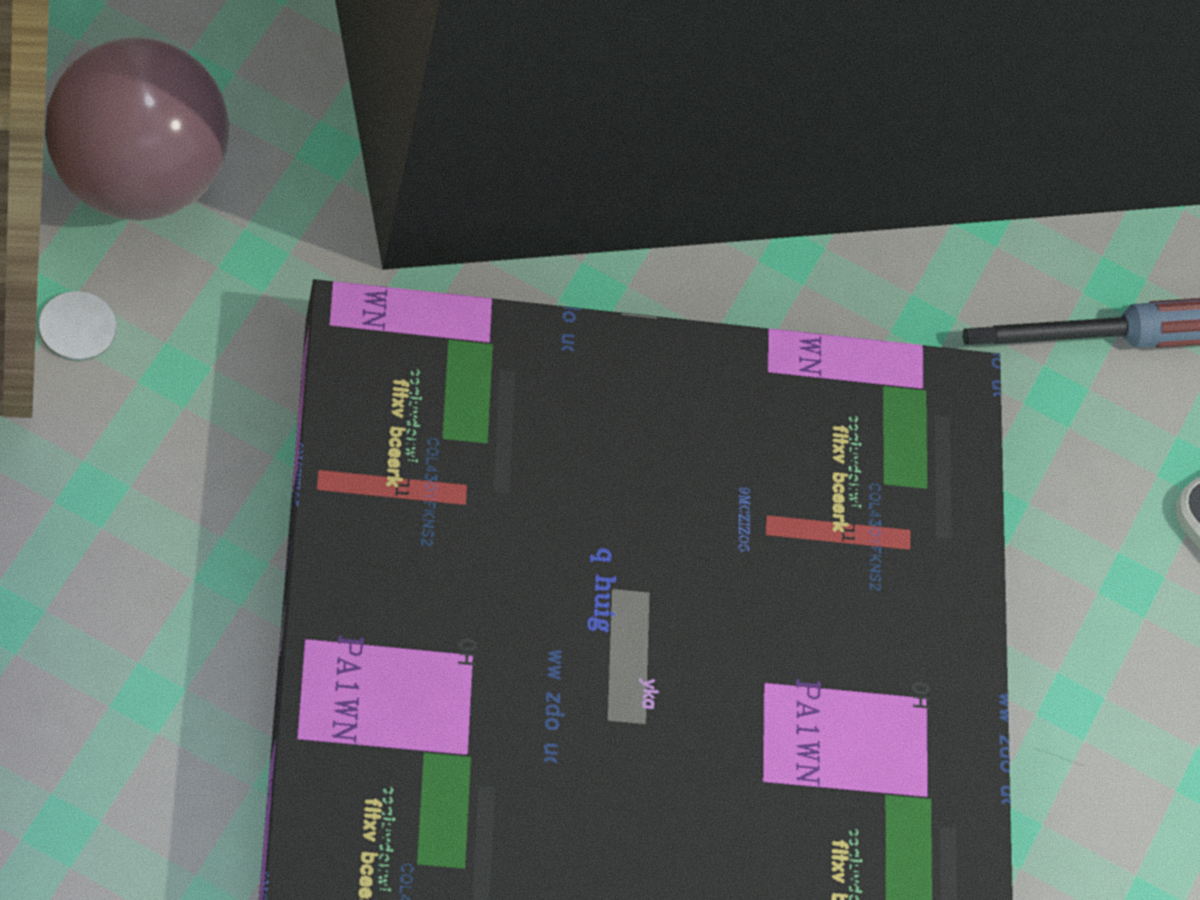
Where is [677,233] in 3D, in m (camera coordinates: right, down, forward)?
(0.025, -0.069, 1.129)

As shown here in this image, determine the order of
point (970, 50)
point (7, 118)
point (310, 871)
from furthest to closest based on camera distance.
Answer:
1. point (970, 50)
2. point (310, 871)
3. point (7, 118)

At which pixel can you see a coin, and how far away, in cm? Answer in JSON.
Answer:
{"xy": [77, 326], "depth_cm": 108.7}

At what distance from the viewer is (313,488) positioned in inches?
41.24

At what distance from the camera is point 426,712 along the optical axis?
102.1 centimetres

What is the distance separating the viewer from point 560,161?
3.524ft

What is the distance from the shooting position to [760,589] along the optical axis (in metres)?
1.056

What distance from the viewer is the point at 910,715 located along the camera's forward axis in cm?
104.5

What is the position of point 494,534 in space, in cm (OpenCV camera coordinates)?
(-3.1, 2.5, 105.0)

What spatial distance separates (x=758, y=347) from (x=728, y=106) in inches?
3.12

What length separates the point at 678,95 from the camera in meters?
1.051

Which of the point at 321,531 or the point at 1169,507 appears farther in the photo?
the point at 1169,507

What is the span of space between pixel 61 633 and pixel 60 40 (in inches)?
8.21

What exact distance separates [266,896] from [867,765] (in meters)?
0.182

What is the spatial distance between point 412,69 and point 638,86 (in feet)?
0.221

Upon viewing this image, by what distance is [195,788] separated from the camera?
3.369 ft

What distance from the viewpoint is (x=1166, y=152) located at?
1139 millimetres

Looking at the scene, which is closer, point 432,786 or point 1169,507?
point 432,786
